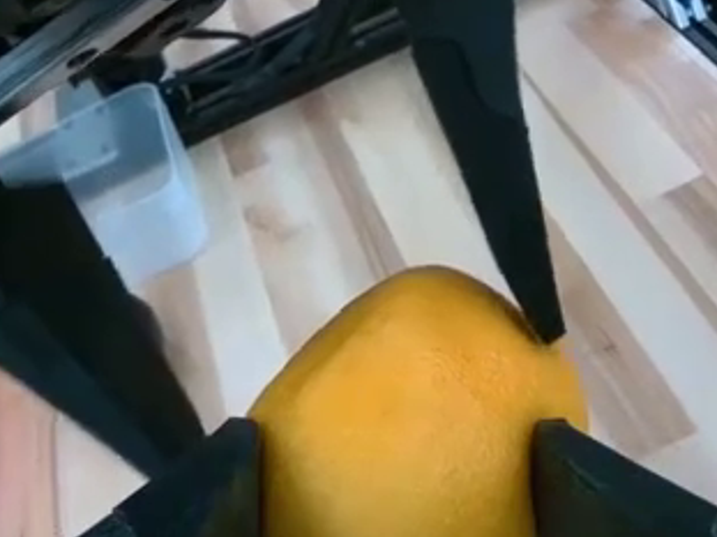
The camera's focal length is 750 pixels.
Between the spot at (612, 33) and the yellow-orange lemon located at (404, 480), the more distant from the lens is the spot at (612, 33).
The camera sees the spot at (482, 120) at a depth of 10.8 centimeters.
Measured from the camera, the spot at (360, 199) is 50.4 centimeters away.
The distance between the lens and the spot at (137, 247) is 49.4 centimeters.
